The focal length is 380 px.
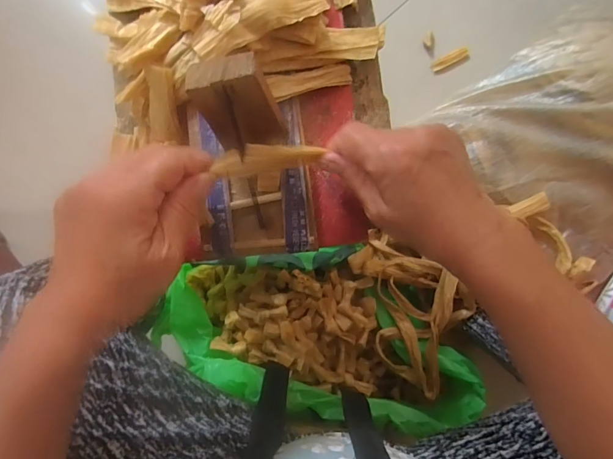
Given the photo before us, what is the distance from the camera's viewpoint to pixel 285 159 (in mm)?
252

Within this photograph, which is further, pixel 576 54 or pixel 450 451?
pixel 576 54

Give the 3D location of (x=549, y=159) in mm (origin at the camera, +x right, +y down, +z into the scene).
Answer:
(367, -107, 568)

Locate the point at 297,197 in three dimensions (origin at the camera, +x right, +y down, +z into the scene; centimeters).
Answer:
(-0.6, -2.4, 27.7)

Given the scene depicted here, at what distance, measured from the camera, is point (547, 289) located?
8.62 inches

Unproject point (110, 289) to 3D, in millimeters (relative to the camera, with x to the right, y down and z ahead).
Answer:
(-104, 32, 200)

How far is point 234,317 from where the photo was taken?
1.787 ft

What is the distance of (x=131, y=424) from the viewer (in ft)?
1.03

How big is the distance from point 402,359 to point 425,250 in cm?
37.3

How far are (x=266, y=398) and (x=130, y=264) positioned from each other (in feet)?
0.95

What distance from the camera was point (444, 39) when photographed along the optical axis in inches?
29.24

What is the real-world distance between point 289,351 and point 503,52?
67.9 cm

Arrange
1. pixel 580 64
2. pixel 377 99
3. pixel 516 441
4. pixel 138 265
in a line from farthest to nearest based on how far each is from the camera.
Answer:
1. pixel 580 64
2. pixel 516 441
3. pixel 377 99
4. pixel 138 265

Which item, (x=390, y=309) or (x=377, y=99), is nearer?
(x=377, y=99)

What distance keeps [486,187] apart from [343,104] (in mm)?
362

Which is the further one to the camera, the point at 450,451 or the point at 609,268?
the point at 609,268

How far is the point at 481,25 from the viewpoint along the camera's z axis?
74.5 centimetres

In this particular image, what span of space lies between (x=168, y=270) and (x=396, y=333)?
1.415 feet

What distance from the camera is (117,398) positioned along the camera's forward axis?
31.3 cm

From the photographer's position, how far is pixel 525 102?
58.5cm

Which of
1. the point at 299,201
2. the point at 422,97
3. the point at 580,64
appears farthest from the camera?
the point at 422,97

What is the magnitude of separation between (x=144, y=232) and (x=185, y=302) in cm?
33.1

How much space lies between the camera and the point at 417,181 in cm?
22.2
